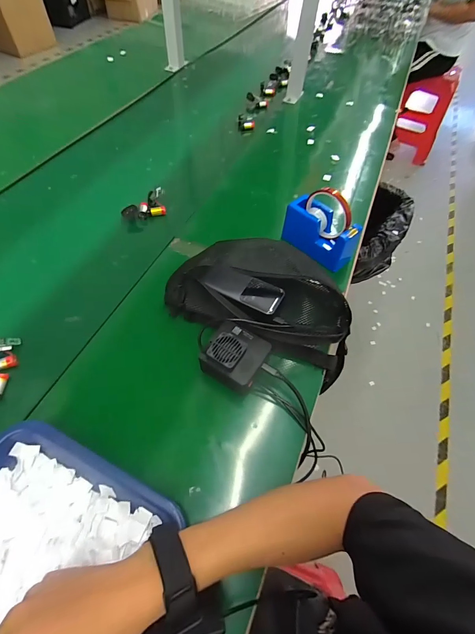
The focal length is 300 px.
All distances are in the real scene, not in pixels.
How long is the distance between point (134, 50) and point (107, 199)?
0.867m

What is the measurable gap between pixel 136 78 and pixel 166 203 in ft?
2.222

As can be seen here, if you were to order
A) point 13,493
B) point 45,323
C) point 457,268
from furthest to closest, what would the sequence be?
point 457,268 > point 45,323 > point 13,493

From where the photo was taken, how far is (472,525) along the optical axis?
1081mm

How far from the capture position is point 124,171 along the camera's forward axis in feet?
2.327

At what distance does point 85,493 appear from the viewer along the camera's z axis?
33.9 cm

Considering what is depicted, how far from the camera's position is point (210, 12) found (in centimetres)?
141.7

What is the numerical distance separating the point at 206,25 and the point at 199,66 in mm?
646

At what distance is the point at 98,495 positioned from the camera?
338mm

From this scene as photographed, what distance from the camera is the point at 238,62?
1111mm

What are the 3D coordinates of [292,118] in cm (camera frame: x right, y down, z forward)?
(18.8, -68.5, 102.9)

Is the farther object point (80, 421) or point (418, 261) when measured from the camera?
point (418, 261)

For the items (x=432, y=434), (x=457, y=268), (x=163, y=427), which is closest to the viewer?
(x=163, y=427)

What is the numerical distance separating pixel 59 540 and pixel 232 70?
4.506ft

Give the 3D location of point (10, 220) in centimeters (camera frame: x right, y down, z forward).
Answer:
(-45.0, -19.2, 59.2)

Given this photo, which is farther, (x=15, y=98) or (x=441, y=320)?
(x=441, y=320)

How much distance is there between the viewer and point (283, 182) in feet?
3.776

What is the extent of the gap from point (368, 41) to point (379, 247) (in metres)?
1.184

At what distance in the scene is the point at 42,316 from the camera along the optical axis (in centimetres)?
57.7

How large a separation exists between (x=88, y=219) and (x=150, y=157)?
0.251 metres

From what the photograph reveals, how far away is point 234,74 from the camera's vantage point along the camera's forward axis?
1.069 m

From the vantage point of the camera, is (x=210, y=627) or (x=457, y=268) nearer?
(x=210, y=627)

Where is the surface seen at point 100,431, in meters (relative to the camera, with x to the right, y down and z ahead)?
(-0.297, 0.247, 0.647)
